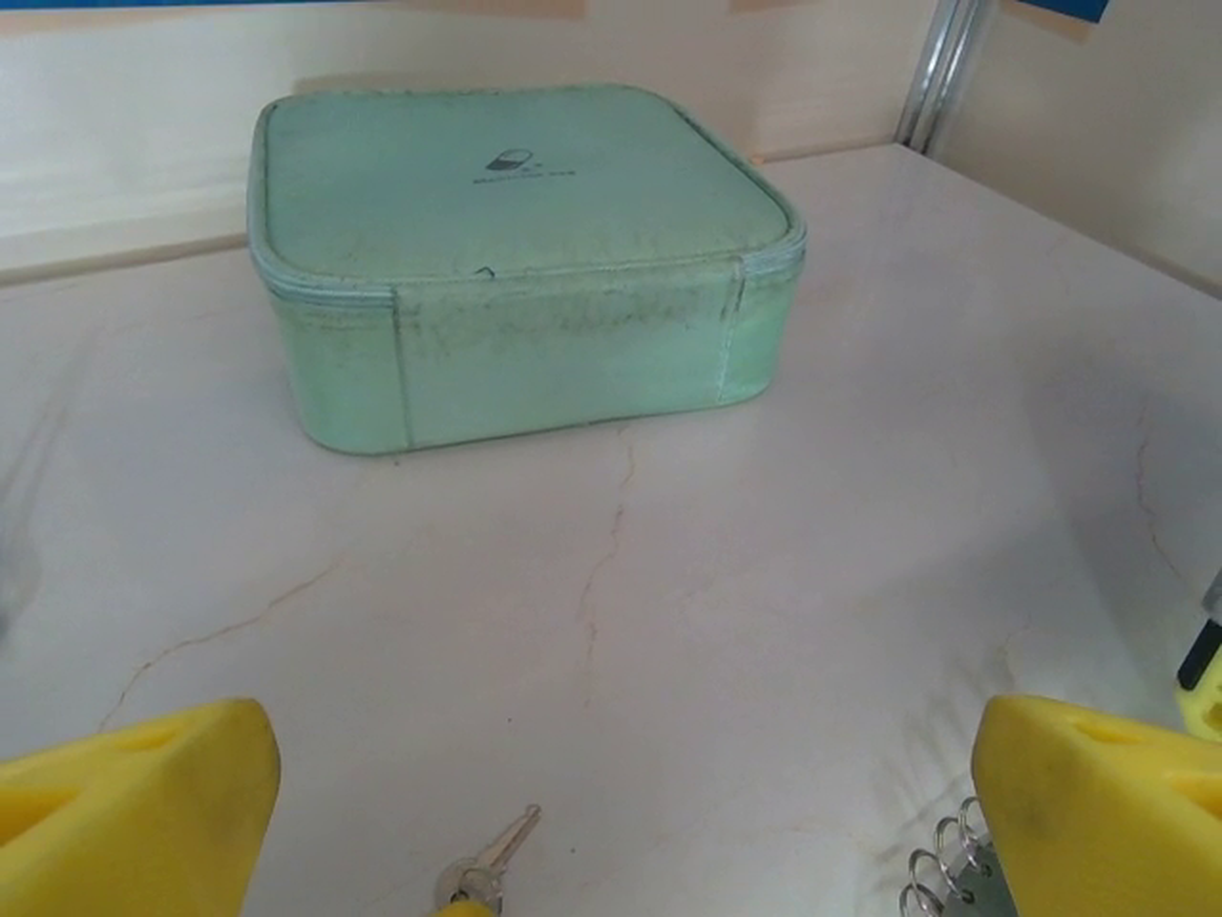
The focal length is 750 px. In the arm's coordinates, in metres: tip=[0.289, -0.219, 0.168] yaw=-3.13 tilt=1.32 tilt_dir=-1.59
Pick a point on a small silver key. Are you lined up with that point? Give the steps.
Small silver key: at (487, 877)
Spot straight below the gripper: below the picture
Offset right in the picture ~ -0.025 m
Offset up in the picture ~ 0.038 m
Picture right, in the arm's axes = (cos(yaw), sin(yaw)) = (cos(-3.13), sin(-3.13)) = (-1.000, -0.012)
Picture up, in the arm's axes = (-sin(yaw), cos(yaw)) = (0.012, -1.000)
Move = offset right * picture right + offset up * picture up = -0.025 * (-1.000, -0.012) + 0.038 * (0.012, -1.000) = (0.025, -0.038) m
New position = tip + move = (0.289, -0.219) + (0.025, -0.038) = (0.314, -0.257) m
Length of the move = sqrt(0.025**2 + (-0.038)**2) = 0.045 m
Lined up (within 0.02 m)? 0.045 >= 0.02, so no
